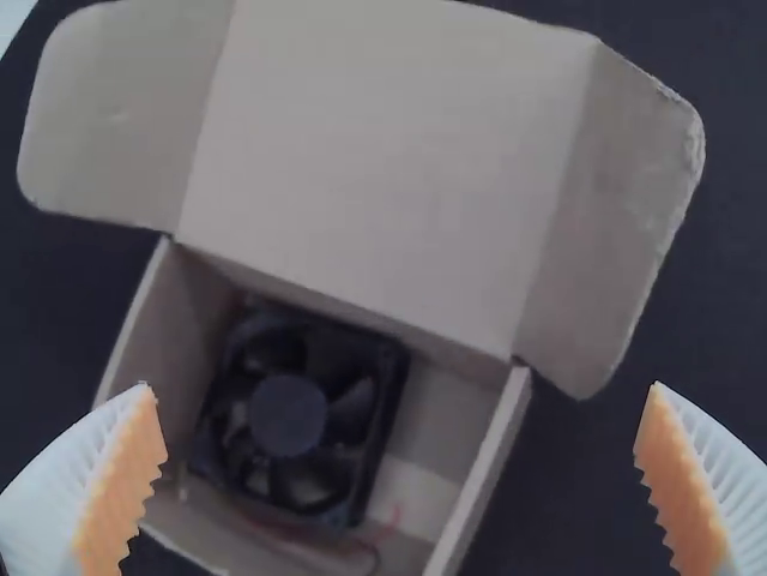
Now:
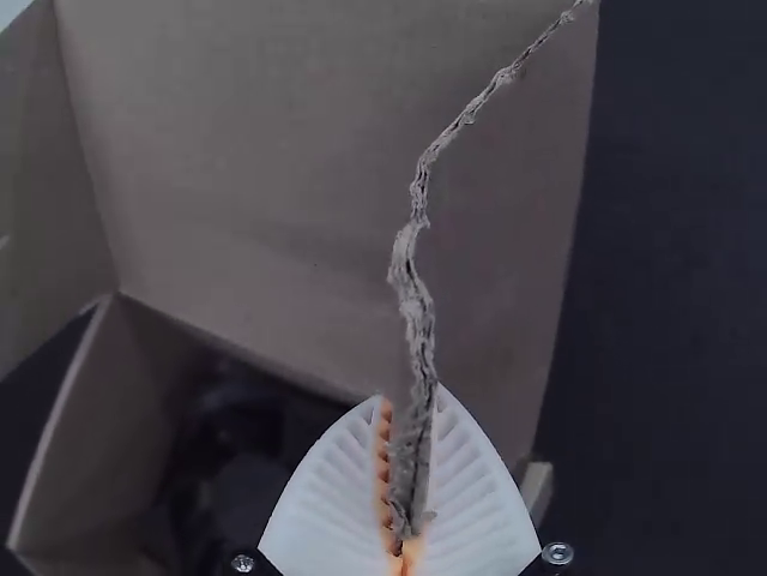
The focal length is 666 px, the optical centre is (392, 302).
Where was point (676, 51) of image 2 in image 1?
[647, 45]
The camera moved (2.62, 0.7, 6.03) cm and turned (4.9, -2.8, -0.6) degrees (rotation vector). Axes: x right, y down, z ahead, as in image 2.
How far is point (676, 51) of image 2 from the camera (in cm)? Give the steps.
Match in image 1: (647, 45)
Lens distortion: too large to triangulate
Depth: about 30.9 cm
